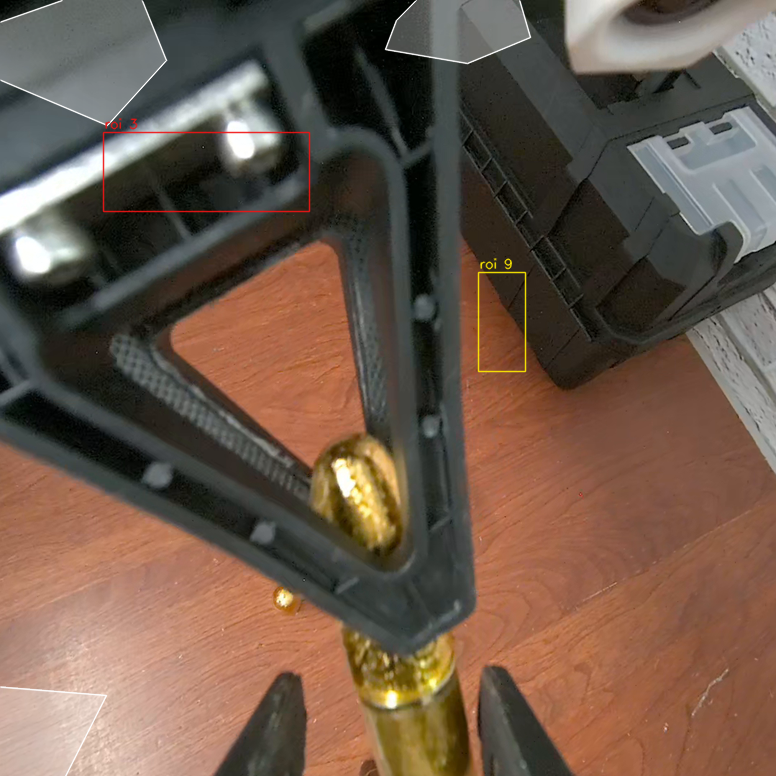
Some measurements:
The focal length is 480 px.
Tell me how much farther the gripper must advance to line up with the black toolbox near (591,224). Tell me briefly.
Something like 32.4 cm.
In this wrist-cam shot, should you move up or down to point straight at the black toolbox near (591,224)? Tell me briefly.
Up, in the image.
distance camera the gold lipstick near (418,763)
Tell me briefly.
Depth: 8.6 cm.
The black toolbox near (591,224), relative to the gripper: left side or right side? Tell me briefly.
Right!
